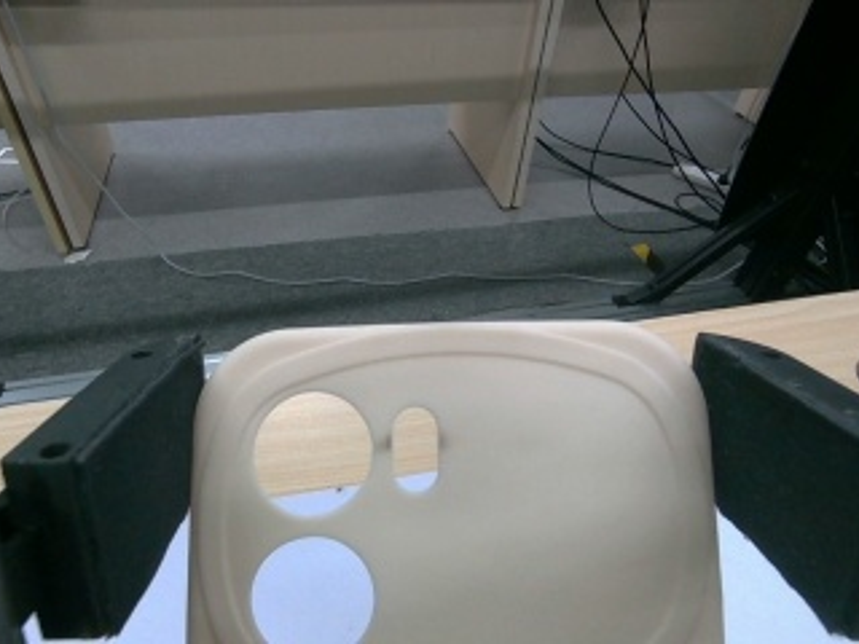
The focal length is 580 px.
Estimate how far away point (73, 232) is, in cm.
149.2
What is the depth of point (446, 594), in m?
0.088
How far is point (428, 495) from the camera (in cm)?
8.9
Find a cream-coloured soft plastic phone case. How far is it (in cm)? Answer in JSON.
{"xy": [554, 543], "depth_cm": 8.8}
